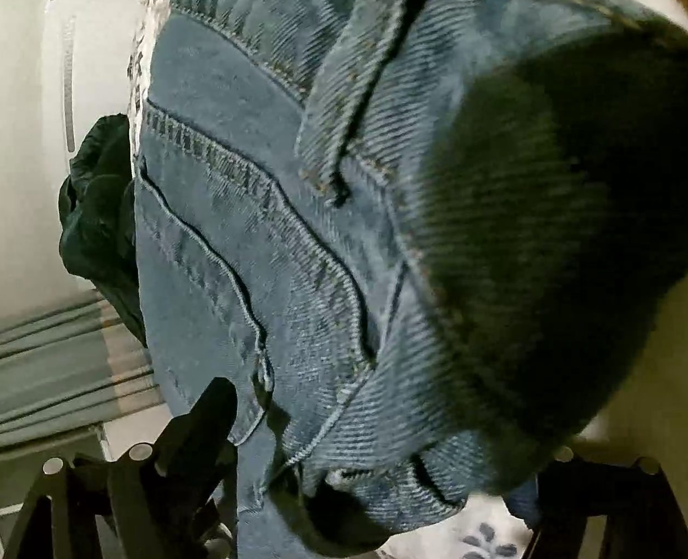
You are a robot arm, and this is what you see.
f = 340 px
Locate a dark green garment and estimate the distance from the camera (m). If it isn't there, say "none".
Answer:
(96, 203), 1.3 meters
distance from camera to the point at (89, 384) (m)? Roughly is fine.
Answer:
~2.0 meters
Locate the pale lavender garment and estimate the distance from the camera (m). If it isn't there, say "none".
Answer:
none
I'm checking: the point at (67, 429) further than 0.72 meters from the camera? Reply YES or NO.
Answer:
YES
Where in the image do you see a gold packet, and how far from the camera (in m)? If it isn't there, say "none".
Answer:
none
